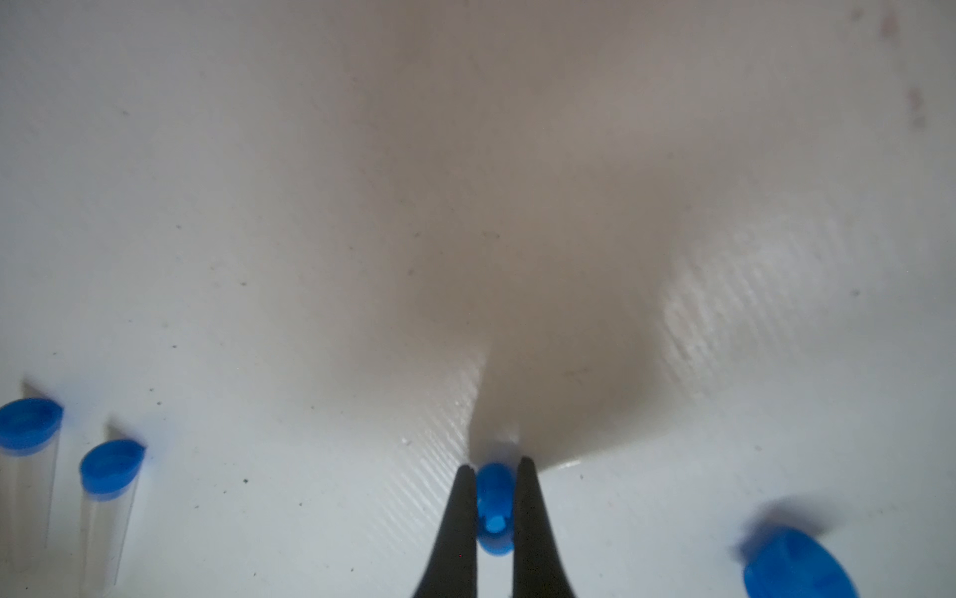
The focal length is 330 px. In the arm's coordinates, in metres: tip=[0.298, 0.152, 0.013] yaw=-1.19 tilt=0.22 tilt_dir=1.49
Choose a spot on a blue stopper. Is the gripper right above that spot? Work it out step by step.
Blue stopper: pixel (496, 478)
Spot straight below the gripper: (490, 476)
Gap right in the picture ≈ 0.002 m
Gap up in the picture ≈ -0.003 m
Picture right, in the arm's axes = (cos(yaw), sin(yaw)) = (cos(-1.19), sin(-1.19)) = (0.372, -0.928)
Picture up, in the arm's axes = (-sin(yaw), cos(yaw)) = (0.928, 0.372)
Move = gap right * picture right + gap up * picture up = 0.002 * (0.372, -0.928) + (-0.003) * (0.928, 0.372) = (-0.002, -0.003) m
New position = tip + move = (0.298, 0.152) + (-0.002, -0.003) = (0.296, 0.149) m
Distance to move = sqrt((-0.002)^2 + (-0.003)^2) = 0.004 m
Lined up (within 0.02 m)? 0.004 < 0.02, so yes
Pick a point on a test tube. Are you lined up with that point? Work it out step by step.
Test tube: pixel (111, 464)
Spot straight below the gripper: (490, 476)
Gap right in the picture ≈ -0.145 m
Gap up in the picture ≈ -0.021 m (measured parallel to the ground, though from here the point appears above the landing spot)
Picture right, in the arm's axes = (cos(yaw), sin(yaw)) = (cos(-1.19), sin(-1.19)) = (0.372, -0.928)
Picture up, in the arm's axes = (-sin(yaw), cos(yaw)) = (0.928, 0.372)
Move = gap right * picture right + gap up * picture up = -0.145 * (0.372, -0.928) + (-0.021) * (0.928, 0.372) = (-0.073, 0.127) m
New position = tip + move = (0.298, 0.152) + (-0.073, 0.127) = (0.225, 0.279) m
Distance to move = sqrt((-0.073)^2 + 0.127^2) = 0.146 m
Lined up (within 0.02 m)? 0.146 >= 0.02, so no
